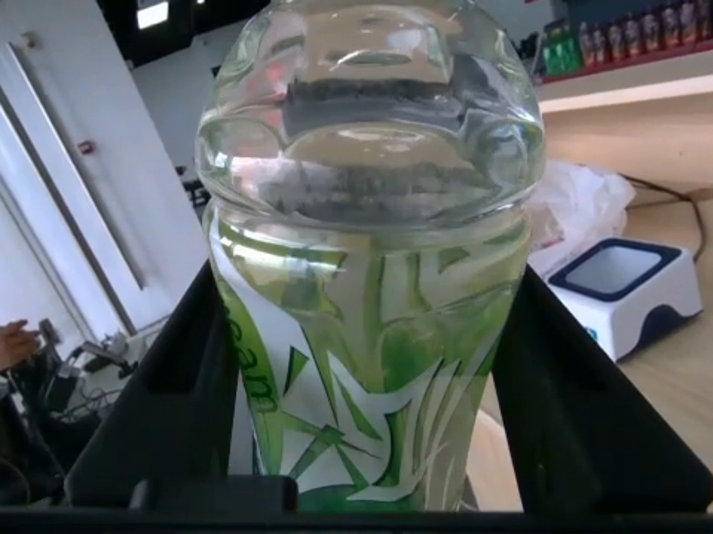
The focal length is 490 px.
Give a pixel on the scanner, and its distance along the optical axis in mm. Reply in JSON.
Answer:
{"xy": [626, 289], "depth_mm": 449}

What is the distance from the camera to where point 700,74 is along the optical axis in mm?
565

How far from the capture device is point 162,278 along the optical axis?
326.1 centimetres

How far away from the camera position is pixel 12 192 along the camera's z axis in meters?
2.926

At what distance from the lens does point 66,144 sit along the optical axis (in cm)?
294.2

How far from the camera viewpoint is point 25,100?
111.99 inches

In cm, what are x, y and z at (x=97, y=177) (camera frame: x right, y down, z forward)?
(-167.4, -57.9, 303.7)

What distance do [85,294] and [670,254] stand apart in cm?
341.7

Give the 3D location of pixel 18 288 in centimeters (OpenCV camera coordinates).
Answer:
(-219.7, 14.1, 302.2)

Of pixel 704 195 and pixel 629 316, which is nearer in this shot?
pixel 629 316

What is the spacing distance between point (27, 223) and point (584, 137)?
3.261m

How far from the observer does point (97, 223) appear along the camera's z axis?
10.120ft

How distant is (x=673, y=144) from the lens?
754 mm

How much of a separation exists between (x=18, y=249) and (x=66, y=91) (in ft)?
3.455

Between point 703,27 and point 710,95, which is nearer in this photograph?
point 710,95

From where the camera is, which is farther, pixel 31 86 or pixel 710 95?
pixel 31 86

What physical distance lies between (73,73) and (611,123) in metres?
3.148

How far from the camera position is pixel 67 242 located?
3059 mm
